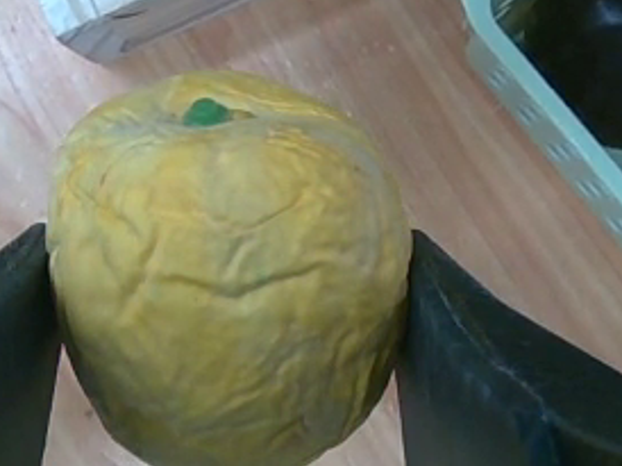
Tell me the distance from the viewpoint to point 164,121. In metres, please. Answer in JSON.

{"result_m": 0.125}

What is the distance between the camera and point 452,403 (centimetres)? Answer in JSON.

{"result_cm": 10.4}

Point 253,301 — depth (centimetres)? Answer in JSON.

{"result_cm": 11.3}

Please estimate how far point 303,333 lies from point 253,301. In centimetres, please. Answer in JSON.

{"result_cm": 0.8}

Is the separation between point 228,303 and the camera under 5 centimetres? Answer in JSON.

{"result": false}

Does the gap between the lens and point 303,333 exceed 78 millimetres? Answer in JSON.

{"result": true}

